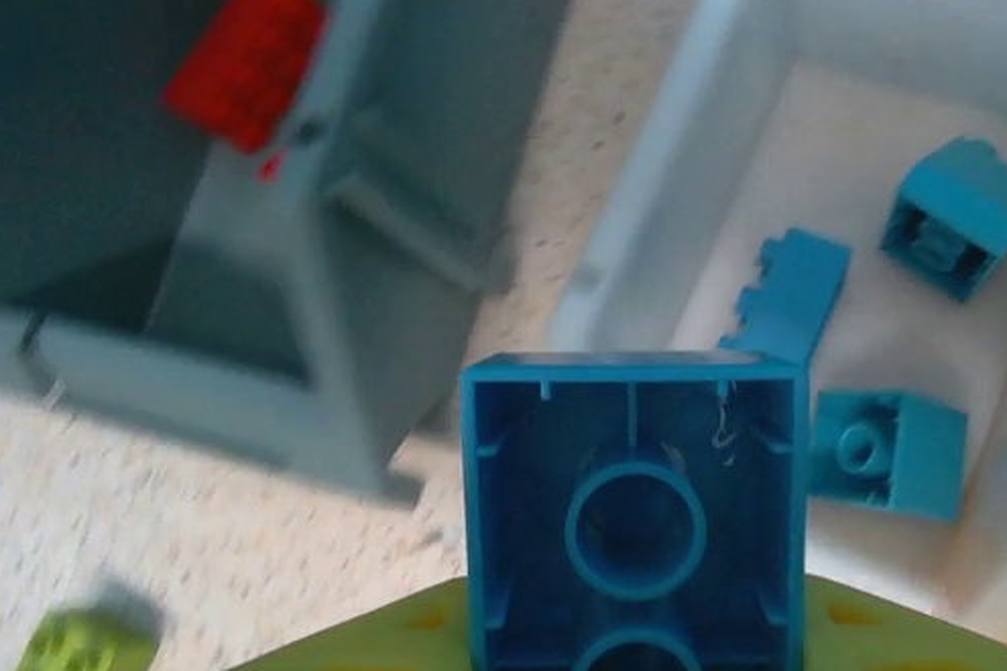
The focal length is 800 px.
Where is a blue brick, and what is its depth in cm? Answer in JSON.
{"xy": [611, 635], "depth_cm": 7.2}
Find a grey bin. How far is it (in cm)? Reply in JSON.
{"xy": [281, 324], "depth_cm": 28.8}
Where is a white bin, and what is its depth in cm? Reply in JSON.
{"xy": [887, 15], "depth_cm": 22.9}
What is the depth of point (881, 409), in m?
0.218
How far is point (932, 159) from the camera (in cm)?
20.9
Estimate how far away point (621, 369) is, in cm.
7.2
